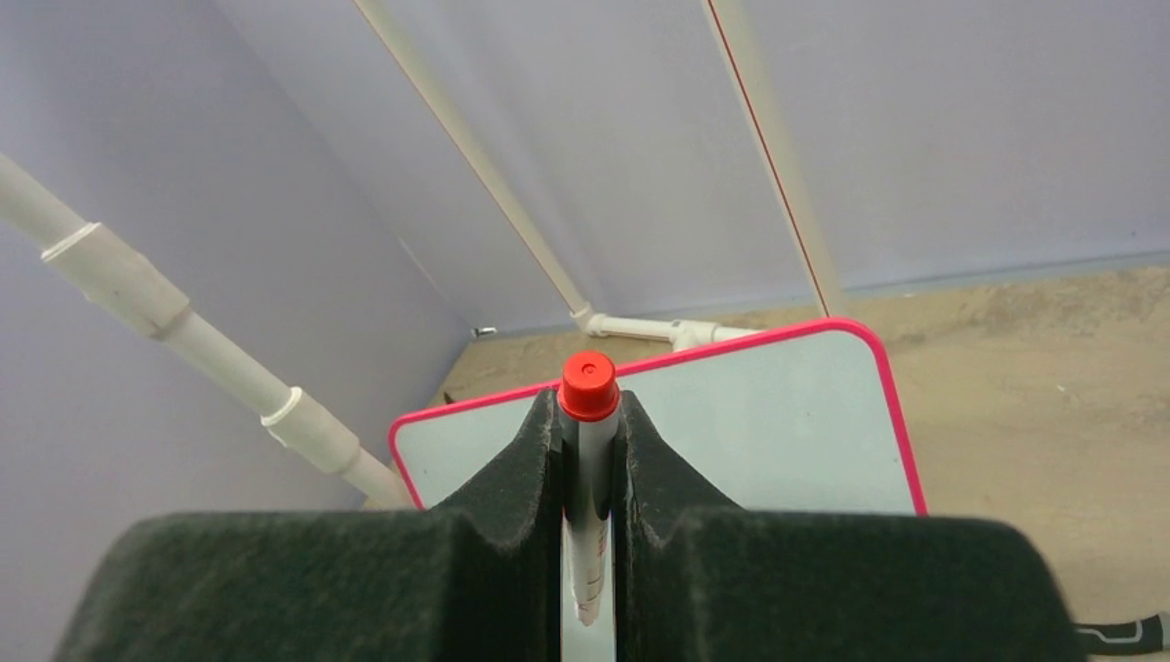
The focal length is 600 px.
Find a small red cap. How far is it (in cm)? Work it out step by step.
Position in the image: (591, 393)
Opposite edges: (589, 352), (589, 421)
Size in the image = 421 - 352 = 69 px
Actual size ~ 1.2 cm
Depth = focal length * actual size / size in the image = 600 * 1.2 / 69 = 10.4 cm
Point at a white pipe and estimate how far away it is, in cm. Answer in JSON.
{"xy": [119, 282], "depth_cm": 32.6}
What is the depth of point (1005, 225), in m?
0.613
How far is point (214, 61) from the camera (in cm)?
77.3
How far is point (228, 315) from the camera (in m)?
0.754
